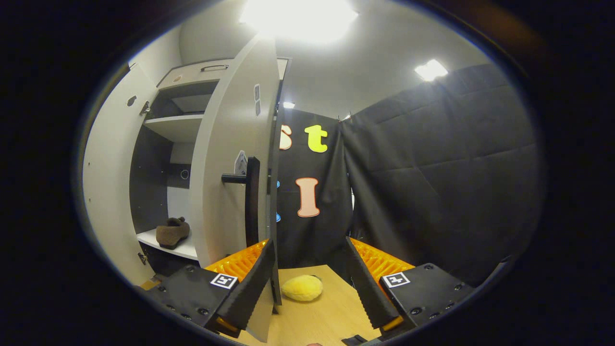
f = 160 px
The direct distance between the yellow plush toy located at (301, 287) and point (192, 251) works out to 22.3 inches.
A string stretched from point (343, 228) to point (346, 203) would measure 9.3 inches.
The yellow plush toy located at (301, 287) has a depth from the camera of 23.0 inches.
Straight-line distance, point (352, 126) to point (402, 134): 21.2 inches.
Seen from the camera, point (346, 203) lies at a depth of 46.7 inches.
